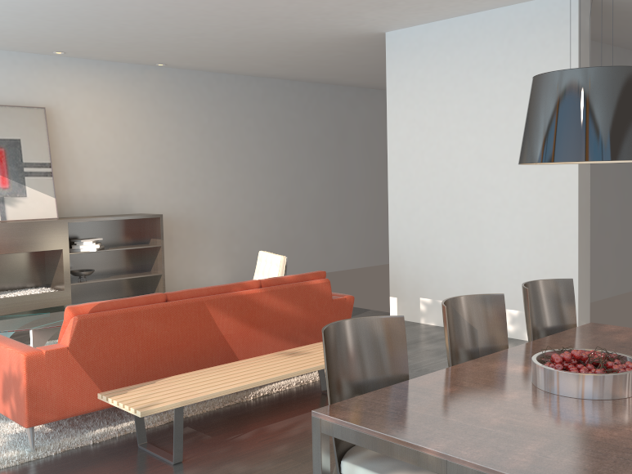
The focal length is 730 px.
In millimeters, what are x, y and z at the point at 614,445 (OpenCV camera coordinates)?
(927, 649, 2238)

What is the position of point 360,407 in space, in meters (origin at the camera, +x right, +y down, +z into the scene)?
(0.16, 0.63, 2.69)

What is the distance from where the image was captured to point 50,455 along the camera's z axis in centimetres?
424

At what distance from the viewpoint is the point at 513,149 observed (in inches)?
267

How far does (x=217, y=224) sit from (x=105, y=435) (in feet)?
20.9

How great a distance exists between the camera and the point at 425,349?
6577 millimetres

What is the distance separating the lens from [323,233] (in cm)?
1212

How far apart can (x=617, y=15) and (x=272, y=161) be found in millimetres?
5658

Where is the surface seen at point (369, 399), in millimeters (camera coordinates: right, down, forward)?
(207, 622, 2785)

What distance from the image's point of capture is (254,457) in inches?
162

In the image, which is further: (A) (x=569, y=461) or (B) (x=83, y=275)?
(B) (x=83, y=275)

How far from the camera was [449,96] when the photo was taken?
728cm

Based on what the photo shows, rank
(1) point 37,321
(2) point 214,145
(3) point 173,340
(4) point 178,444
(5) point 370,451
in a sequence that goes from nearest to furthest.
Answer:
(5) point 370,451
(4) point 178,444
(3) point 173,340
(1) point 37,321
(2) point 214,145

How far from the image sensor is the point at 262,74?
426 inches

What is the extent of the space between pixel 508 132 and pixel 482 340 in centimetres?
367

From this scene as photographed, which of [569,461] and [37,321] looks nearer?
[569,461]

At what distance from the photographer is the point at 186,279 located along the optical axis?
10359 mm

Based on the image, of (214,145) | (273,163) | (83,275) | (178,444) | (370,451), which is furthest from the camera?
(273,163)

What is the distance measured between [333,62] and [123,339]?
249 inches

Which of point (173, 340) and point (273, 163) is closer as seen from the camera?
point (173, 340)

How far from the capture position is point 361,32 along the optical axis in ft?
25.6

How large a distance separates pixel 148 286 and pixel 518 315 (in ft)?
16.3

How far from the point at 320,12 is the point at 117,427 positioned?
4.23 m
